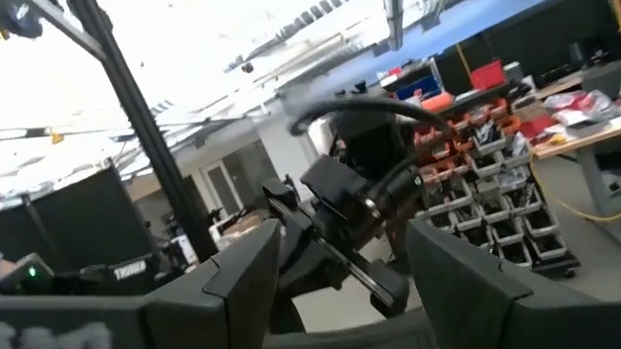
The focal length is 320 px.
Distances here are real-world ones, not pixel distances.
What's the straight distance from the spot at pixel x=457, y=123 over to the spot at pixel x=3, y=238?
about 2.64 m
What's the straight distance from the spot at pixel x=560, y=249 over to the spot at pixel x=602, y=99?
about 0.90 m
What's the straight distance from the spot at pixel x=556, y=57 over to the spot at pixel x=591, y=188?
about 2.36 m
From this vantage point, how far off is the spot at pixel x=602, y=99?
about 1.82 m
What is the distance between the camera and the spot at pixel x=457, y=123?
about 1.87 m
